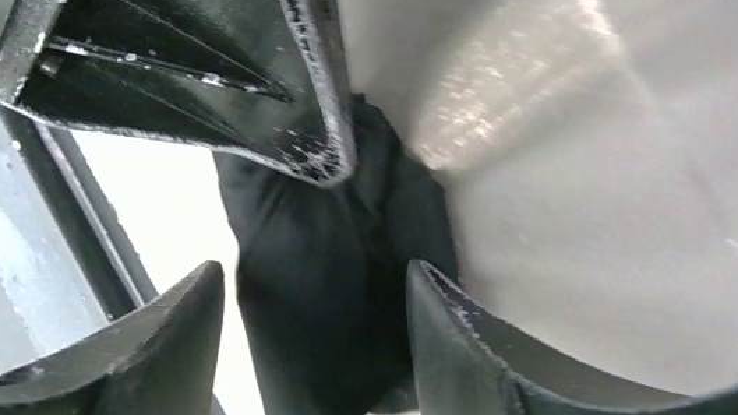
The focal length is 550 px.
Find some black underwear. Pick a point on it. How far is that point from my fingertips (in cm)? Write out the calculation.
Where the fingertips would meet: at (315, 271), depth ~ 14.9 cm
Black underwear: at (329, 305), depth ~ 13.7 cm
Ahead = object depth - fingertip depth = 13.7 - 14.9 = -1.2 cm
Right of the fingertips ~ 0.4 cm
Down from the fingertips ~ 0.7 cm
Straight-line distance = sqrt(ahead**2 + right**2 + down**2) = sqrt((-1.2)**2 + 0.4**2 + 0.7**2) = 1.4 cm
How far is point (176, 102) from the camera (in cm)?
12.0
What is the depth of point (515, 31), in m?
0.13
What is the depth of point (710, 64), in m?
0.11
